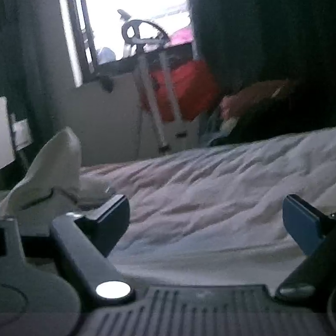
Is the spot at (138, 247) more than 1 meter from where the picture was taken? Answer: No
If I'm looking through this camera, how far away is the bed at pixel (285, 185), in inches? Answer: 20 inches
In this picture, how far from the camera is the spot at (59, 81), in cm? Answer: 191 centimeters
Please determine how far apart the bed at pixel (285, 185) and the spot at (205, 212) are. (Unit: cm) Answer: 15 centimeters
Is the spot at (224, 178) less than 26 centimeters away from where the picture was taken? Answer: No
